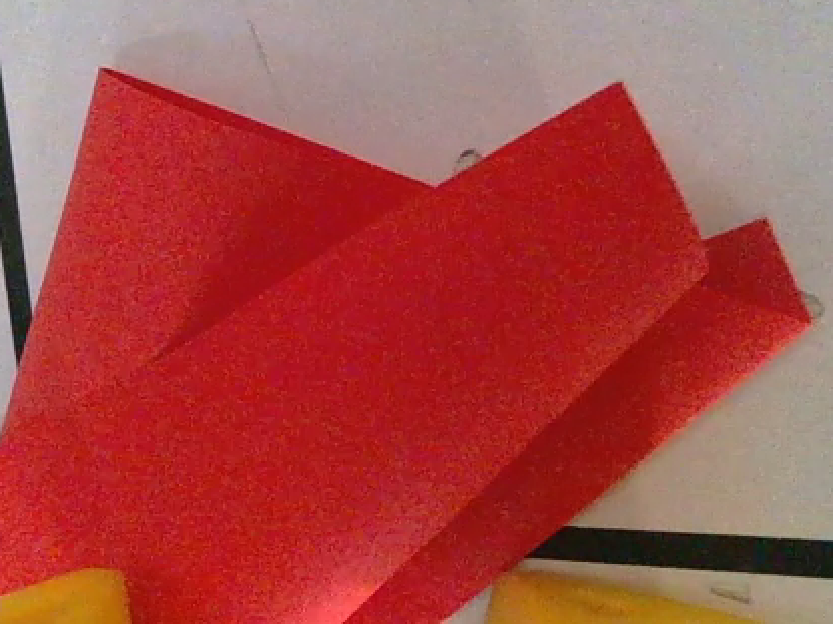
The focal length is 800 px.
<question>Measure how far the folded red paper at (340, 428) sits above or below the gripper's centerline in the wrist view. In m, please. Tell me briefly.</question>
<answer>A correction of 0.027 metres up.</answer>
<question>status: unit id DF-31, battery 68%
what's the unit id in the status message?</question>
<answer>DF-31</answer>
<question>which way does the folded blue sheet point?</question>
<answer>there's no blue sheet, it's red</answer>
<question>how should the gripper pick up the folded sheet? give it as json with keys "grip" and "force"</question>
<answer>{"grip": "pinch a folded edge", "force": "light, so it doesn't crease or tear"}</answer>
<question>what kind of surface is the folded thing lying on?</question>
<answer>a whitish surface with black lines</answer>
<question>lateral delta fingertips to the folded red paper at (340, 428)
In m, please. Reply in plain English.</question>
<answer>0.002 metres right to line up with the folded red paper at (340, 428).</answer>
